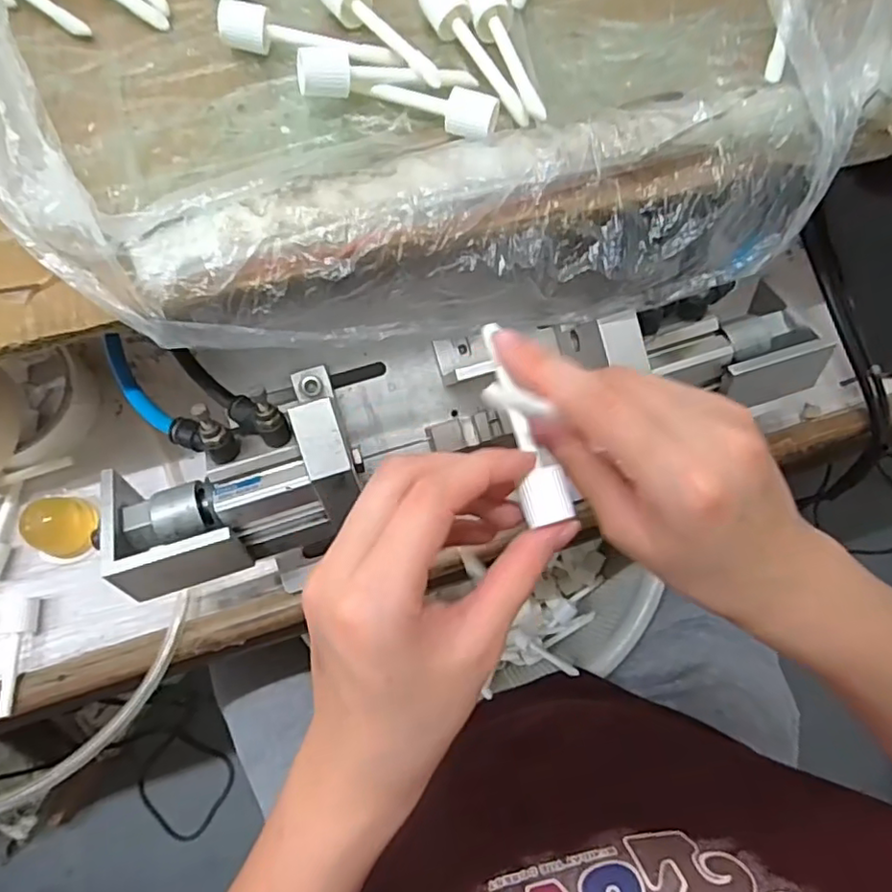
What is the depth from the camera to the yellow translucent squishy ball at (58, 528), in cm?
35.9
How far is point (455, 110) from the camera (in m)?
0.27
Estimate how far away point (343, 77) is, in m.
0.27
